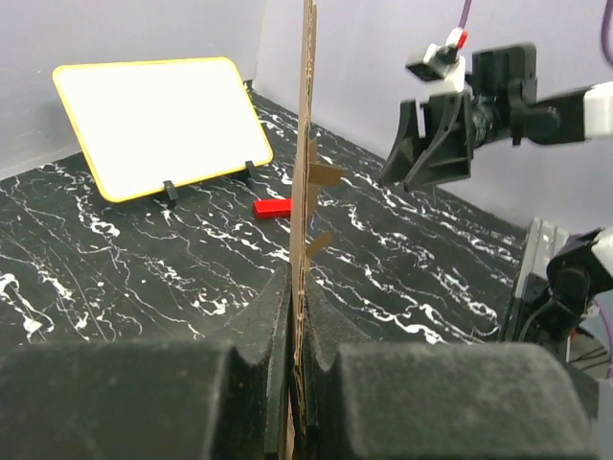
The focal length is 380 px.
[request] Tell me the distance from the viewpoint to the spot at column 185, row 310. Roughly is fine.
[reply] 45 centimeters
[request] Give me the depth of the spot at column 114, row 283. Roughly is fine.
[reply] 46 centimeters
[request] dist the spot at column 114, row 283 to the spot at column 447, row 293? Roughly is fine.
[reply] 46 centimeters
